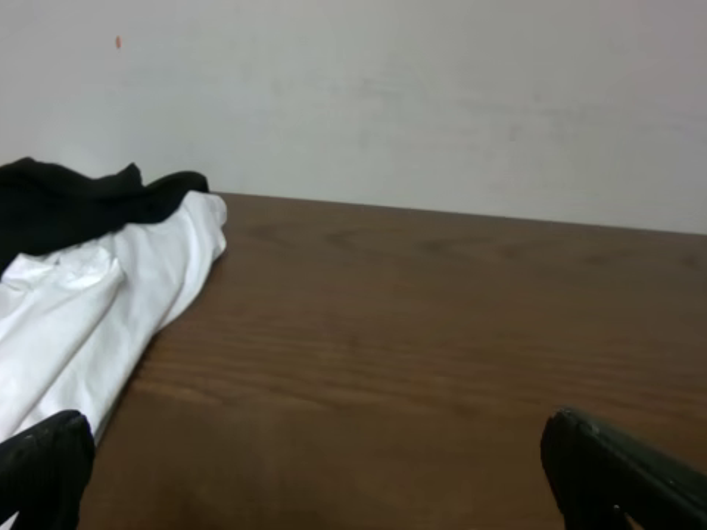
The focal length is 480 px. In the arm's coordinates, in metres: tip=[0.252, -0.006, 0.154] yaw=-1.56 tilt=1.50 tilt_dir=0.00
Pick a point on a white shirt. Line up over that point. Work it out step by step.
White shirt: pixel (39, 339)
Spot straight below the gripper: below the image
Error right in the image: about -0.155 m
Error up in the image: about 0.162 m
Image right, in the arm's axes = (cos(yaw), sin(yaw)) = (cos(-1.56), sin(-1.56)) = (0.011, -1.000)
Image up, in the arm's axes = (-sin(yaw), cos(yaw)) = (1.000, 0.011)
Move = error right * image right + error up * image up = -0.155 * (0.011, -1.000) + 0.162 * (1.000, 0.011) = (0.160, 0.157) m
Target = tip + move = (0.252, -0.006) + (0.160, 0.157) = (0.412, 0.151) m
Length of the move = sqrt(0.160^2 + 0.157^2) = 0.224 m
Lined up to begin with (within 0.02 m)? 0.224 >= 0.02, so no
